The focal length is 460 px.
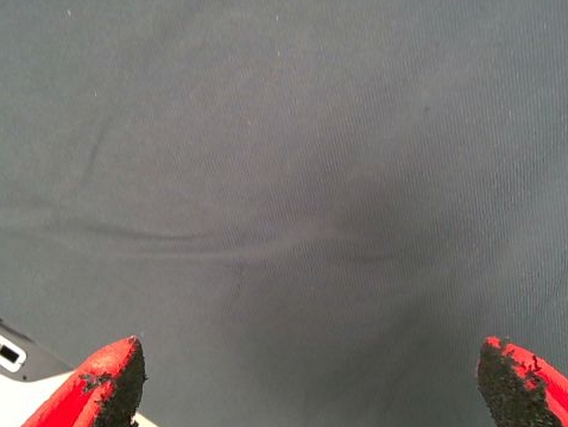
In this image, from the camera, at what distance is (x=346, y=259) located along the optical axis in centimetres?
18.8

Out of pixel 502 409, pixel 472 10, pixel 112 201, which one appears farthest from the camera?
pixel 112 201

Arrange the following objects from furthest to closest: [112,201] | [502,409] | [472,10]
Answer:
[112,201] > [472,10] > [502,409]

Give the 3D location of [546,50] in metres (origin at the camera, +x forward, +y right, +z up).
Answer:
(0.165, 0.091, 0.057)

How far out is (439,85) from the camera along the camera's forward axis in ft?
0.56

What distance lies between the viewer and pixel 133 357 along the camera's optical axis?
8.5 cm

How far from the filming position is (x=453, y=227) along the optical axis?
0.599 feet

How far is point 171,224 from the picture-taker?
18.9 cm

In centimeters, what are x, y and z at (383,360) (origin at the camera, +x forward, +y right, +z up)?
(19.9, 4.4, -6.5)

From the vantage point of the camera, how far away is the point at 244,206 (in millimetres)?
185

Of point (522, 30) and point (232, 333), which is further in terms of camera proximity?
point (232, 333)

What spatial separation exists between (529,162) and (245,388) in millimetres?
152

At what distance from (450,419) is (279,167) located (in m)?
0.14

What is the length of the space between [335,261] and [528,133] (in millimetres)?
86

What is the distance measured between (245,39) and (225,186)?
5.4 centimetres

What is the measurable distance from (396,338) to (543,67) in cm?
11.8

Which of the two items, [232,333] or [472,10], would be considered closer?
[472,10]

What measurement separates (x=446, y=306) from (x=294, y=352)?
68mm

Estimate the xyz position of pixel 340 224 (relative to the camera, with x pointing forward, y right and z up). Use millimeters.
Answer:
(185, 22, -5)

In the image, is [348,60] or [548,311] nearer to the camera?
[348,60]

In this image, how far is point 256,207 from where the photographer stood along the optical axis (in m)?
0.18

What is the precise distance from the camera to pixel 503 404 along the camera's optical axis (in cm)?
8.5

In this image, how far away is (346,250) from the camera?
187 millimetres
